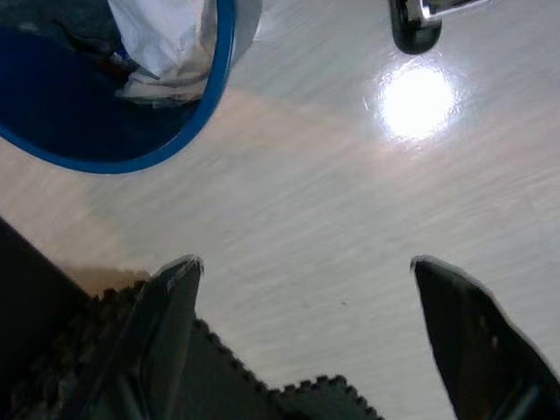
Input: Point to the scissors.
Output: The camera can't see the scissors from here.
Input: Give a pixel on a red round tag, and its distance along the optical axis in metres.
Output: I don't see the red round tag anywhere in the frame.
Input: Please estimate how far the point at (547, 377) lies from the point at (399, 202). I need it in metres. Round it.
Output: Around 0.54m
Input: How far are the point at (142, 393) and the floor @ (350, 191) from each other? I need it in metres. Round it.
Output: Around 0.54m
